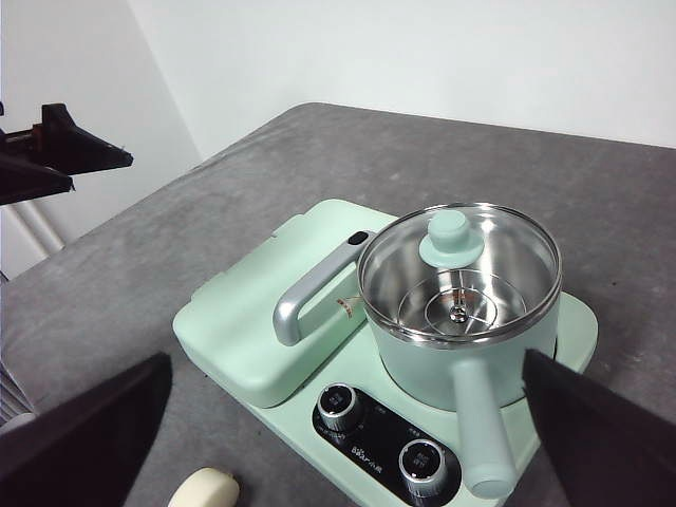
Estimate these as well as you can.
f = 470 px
Q: Which one's nearer, pixel (73,370) or pixel (342,192)? Format: JSON
A: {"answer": "pixel (73,370)"}
Q: ok so pixel (163,172) and pixel (43,488), which one is further away from the camera in this shot
Format: JSON
A: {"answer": "pixel (163,172)"}
Q: How far is pixel (266,206) away from pixel (342,192), in mm? Format: JSON
A: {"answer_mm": 131}
Q: For this image, is the camera closer to pixel (199,23) or not, when compared with pixel (312,18)? Format: JSON
A: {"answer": false}
Q: Report the depth value at pixel (266,206). (Unit: mm) Format: JSON
A: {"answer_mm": 795}
Q: What distance is there between pixel (73,370) and pixel (312,18), in mm? Format: JSON
A: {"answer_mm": 767}
Q: Tell me the distance between pixel (43,488) and pixel (163,172). (Unit: mm) Format: JSON
A: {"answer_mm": 1656}
